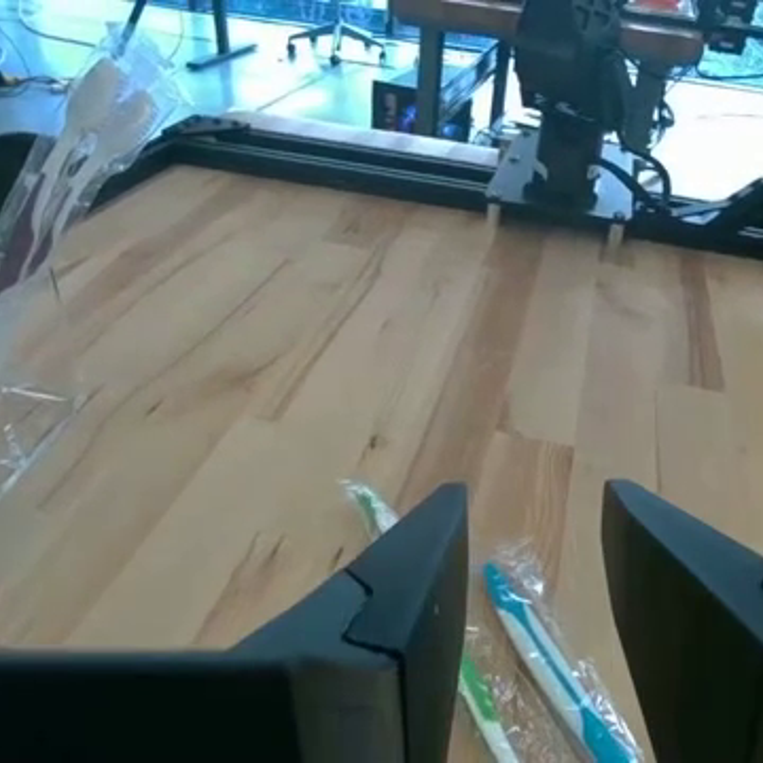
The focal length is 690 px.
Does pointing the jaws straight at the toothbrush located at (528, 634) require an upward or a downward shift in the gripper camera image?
down
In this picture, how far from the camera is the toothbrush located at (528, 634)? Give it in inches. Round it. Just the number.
11
